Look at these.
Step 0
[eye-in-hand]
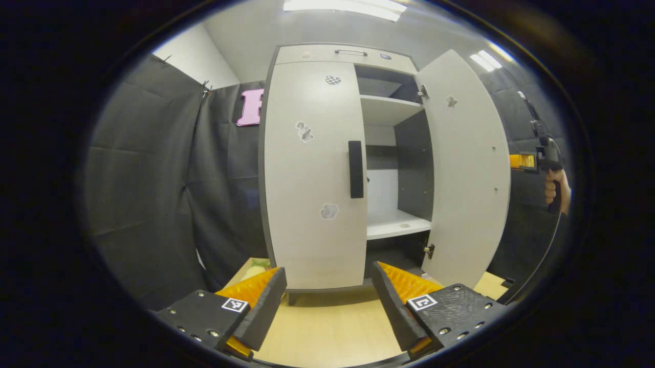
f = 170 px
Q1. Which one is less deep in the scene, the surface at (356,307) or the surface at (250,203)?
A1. the surface at (356,307)

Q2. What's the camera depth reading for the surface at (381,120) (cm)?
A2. 60.6 cm

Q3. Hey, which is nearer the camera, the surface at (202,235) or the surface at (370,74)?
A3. the surface at (370,74)

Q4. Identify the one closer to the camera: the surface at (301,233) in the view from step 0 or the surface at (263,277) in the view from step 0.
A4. the surface at (263,277) in the view from step 0

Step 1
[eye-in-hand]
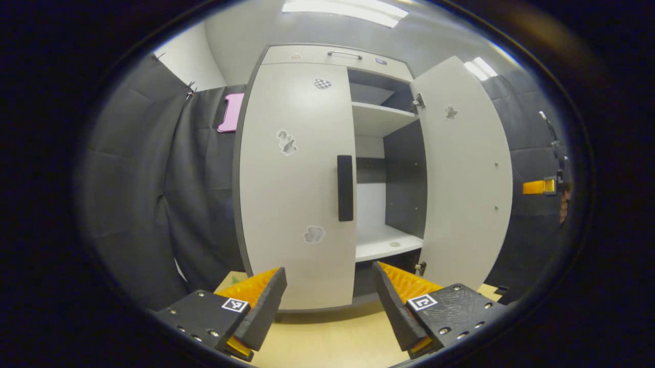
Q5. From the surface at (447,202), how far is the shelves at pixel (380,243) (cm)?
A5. 26.8 cm

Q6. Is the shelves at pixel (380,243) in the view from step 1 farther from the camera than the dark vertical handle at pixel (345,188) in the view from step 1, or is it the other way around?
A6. the shelves

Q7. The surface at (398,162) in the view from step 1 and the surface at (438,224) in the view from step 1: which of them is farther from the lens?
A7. the surface at (398,162) in the view from step 1

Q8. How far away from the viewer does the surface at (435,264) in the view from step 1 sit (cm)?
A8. 36.3 cm

